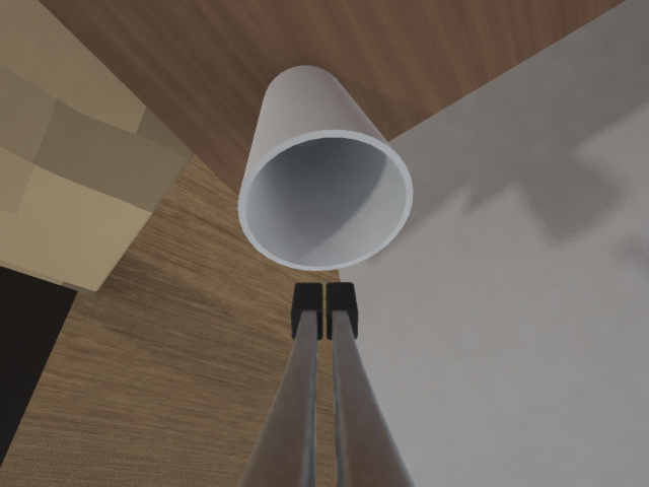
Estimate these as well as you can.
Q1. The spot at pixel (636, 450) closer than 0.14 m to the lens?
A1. no

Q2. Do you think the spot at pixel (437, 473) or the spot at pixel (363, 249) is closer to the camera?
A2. the spot at pixel (363, 249)

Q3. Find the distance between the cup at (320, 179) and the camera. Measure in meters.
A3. about 0.228 m

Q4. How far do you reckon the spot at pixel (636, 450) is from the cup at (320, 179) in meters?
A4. about 0.318 m

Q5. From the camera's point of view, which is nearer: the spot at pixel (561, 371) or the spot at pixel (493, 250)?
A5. the spot at pixel (561, 371)

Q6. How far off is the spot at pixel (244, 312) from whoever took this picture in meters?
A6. about 1.797 m

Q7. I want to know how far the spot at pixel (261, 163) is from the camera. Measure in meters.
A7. about 0.143 m

